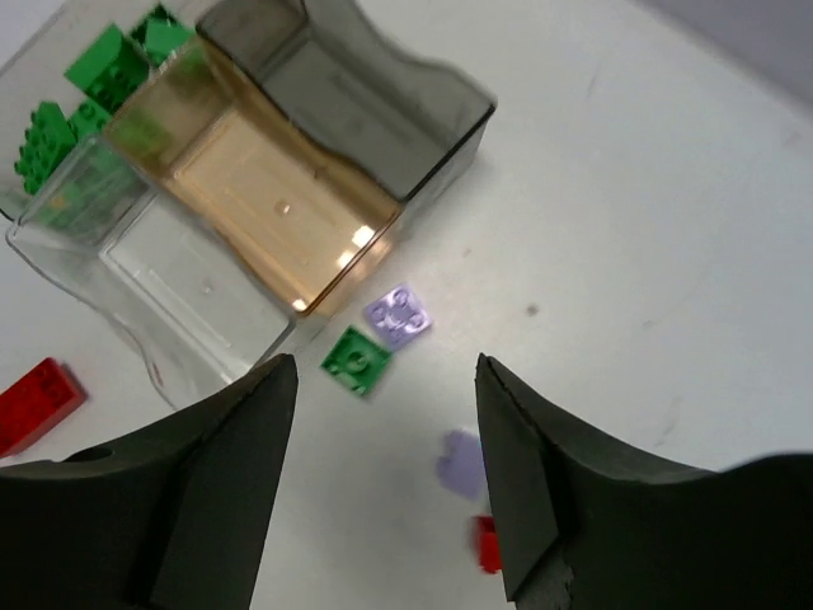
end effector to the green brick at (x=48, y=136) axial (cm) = 19.1
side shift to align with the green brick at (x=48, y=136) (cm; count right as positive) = -21.4
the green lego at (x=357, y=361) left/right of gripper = left
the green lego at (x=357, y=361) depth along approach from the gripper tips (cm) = 8.9
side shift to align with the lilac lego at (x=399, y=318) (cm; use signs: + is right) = +0.1
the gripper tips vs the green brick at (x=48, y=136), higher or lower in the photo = lower
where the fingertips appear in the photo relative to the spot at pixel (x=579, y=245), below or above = below
